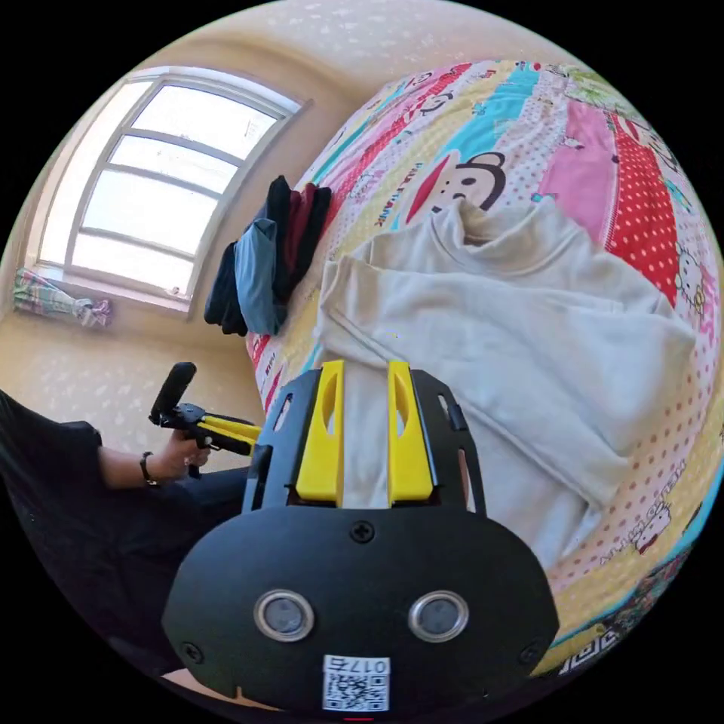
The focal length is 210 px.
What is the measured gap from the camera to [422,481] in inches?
2.40

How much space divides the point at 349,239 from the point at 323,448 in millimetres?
395

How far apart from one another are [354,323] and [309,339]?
145 mm

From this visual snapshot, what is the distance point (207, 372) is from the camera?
1322 mm

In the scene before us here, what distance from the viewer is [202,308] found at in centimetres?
119.8

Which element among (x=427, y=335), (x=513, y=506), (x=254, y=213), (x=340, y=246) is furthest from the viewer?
(x=254, y=213)

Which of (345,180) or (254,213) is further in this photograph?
(254,213)

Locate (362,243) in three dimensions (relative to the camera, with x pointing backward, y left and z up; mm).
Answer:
(-331, -5, 216)

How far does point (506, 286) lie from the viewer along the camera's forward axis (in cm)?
16.4

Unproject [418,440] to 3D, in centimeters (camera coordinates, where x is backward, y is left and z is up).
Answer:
(-7.4, -2.2, -2.7)

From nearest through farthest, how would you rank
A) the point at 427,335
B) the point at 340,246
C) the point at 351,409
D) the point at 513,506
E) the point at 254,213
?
the point at 513,506 < the point at 427,335 < the point at 351,409 < the point at 340,246 < the point at 254,213

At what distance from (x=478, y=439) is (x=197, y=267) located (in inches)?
65.93

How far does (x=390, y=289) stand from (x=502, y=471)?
23.3cm

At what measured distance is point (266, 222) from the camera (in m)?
0.36

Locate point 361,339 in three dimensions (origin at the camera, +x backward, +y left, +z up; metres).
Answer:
(-0.255, -0.002, 0.033)

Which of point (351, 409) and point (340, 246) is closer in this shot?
point (351, 409)

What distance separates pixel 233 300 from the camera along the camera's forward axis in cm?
59.2

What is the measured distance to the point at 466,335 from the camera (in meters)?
0.19

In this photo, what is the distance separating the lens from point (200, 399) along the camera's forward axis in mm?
1165

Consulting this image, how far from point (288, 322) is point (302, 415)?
16.44 inches

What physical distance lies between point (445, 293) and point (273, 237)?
38.0 centimetres

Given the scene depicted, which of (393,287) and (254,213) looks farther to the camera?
(254,213)

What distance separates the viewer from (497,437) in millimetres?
160
